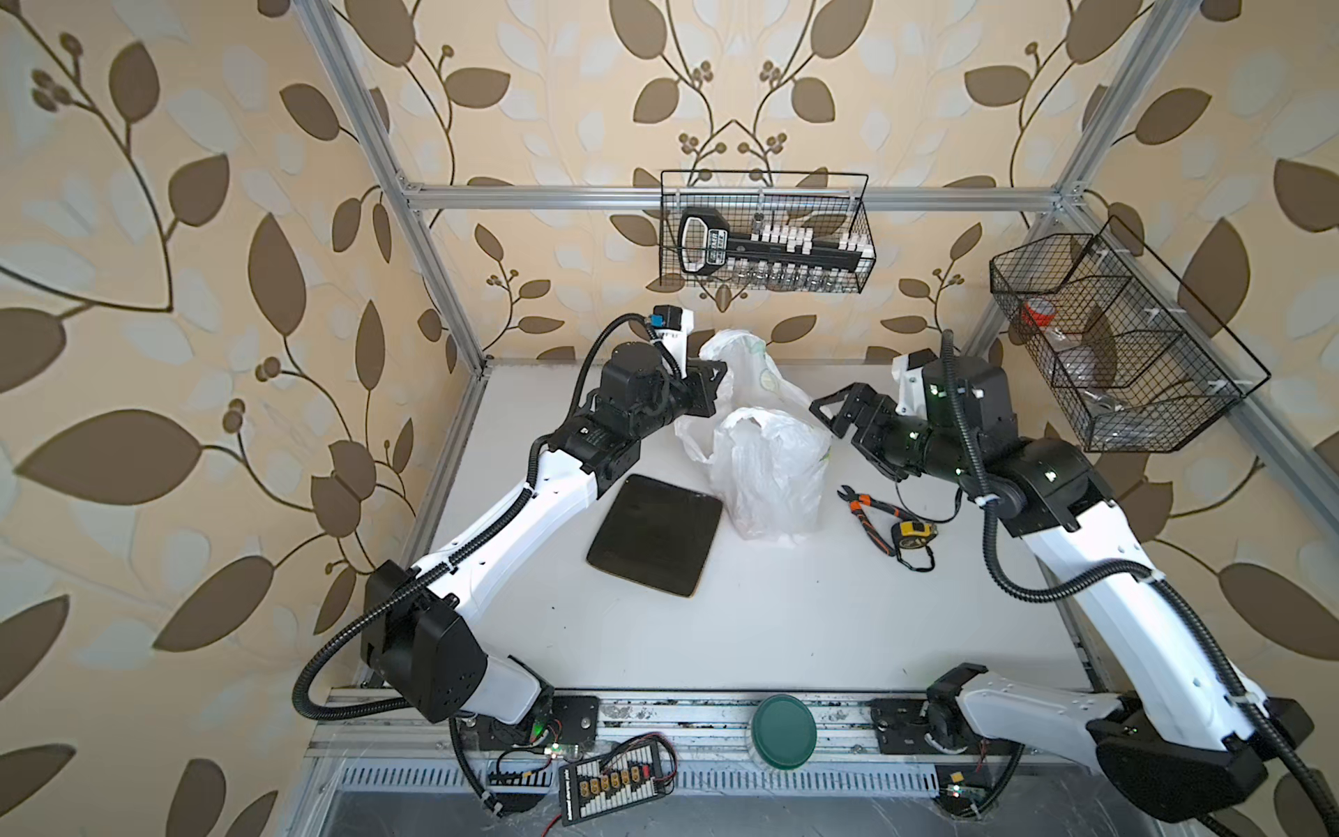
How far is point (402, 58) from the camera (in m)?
0.794
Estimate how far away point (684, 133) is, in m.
0.869
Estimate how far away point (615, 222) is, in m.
0.990
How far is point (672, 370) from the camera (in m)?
0.623
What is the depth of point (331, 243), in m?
0.790
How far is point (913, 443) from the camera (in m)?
0.539
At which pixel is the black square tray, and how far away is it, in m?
(661, 534), 0.932 m
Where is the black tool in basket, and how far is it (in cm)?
(705, 245), 86.3 cm
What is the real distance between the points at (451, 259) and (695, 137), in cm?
55.8
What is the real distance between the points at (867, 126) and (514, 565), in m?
0.864
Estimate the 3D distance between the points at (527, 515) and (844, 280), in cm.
66.4
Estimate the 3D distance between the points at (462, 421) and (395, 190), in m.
0.496
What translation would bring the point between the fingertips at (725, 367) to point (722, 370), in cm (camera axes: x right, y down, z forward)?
-0.5, 0.6, -1.1
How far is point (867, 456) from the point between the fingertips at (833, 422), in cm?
8.4
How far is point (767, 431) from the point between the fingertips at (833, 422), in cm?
8.7
